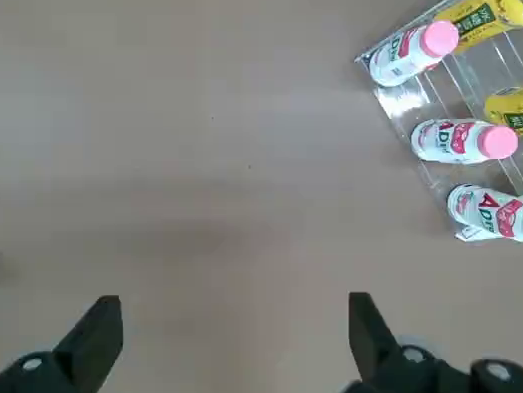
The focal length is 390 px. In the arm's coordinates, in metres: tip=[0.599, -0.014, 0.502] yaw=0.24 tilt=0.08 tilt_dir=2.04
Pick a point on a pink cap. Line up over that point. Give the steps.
Pink cap: at (439, 39)
Where the gripper would land: (261, 180)
Gap right in the image: about 0.208 m
Gap up in the image: about 0.178 m
Image right, in the arm's axes = (cos(yaw), sin(yaw)) = (cos(0.24), sin(0.24)) = (0.971, 0.238)
Image up, in the arm's axes = (-sin(yaw), cos(yaw)) = (-0.238, 0.971)
Move = gap right * image right + gap up * image up = 0.208 * (0.971, 0.238) + 0.178 * (-0.238, 0.971) = (0.160, 0.222) m
Goal = tip + move = (0.599, -0.014) + (0.160, 0.222) = (0.759, 0.208) m
Length of the move = sqrt(0.160^2 + 0.222^2) = 0.274 m
Lined up already (within 0.02 m)? 0.274 >= 0.02, so no
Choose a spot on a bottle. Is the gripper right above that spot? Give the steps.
Bottle: at (452, 141)
Where the gripper would land: (261, 180)
Gap right in the image: about 0.254 m
Gap up in the image: about 0.062 m
Image right, in the arm's axes = (cos(yaw), sin(yaw)) = (cos(0.24), sin(0.24)) = (0.971, 0.238)
Image up, in the arm's axes = (-sin(yaw), cos(yaw)) = (-0.238, 0.971)
Move = gap right * image right + gap up * image up = 0.254 * (0.971, 0.238) + 0.062 * (-0.238, 0.971) = (0.232, 0.121) m
Goal = tip + move = (0.599, -0.014) + (0.232, 0.121) = (0.831, 0.107) m
Length of the move = sqrt(0.232^2 + 0.121^2) = 0.262 m
Lined up (within 0.02 m)? 0.262 >= 0.02, so no
